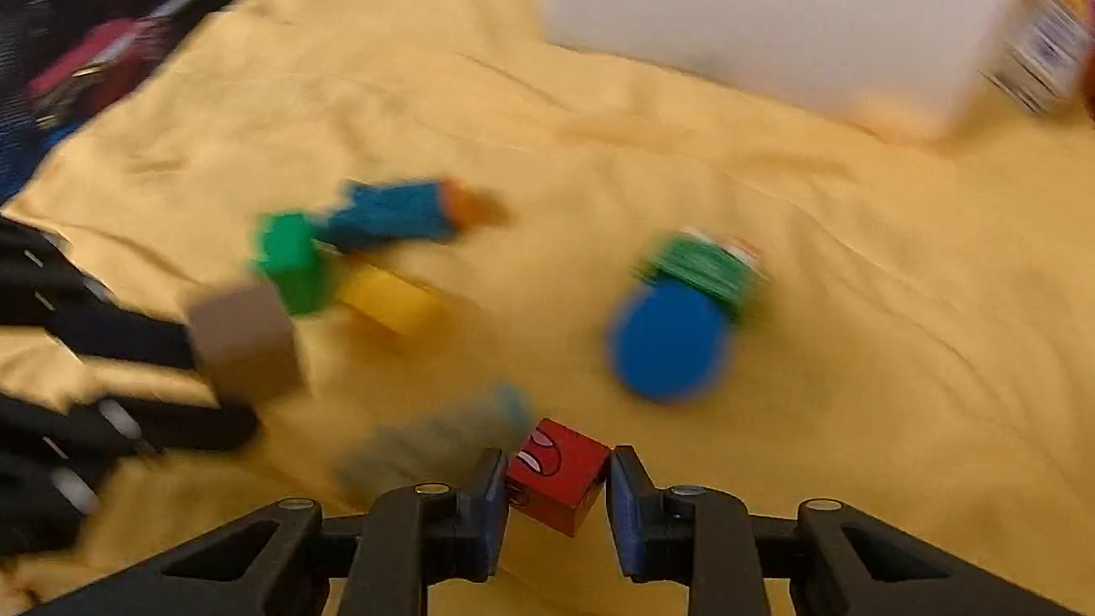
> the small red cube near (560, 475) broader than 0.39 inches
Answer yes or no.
Yes
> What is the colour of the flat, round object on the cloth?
The flat, round object is blue.
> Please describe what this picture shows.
A black gripper holds a small red cube above a yellow cloth scattered with colourful objects, while another dark gripper-like device at the left is beside a brownish block.
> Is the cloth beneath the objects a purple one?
No, the cloth beneath the objects is yellow.
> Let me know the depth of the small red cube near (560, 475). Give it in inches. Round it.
5 inches
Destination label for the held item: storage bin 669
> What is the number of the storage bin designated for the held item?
Storage bin 669.
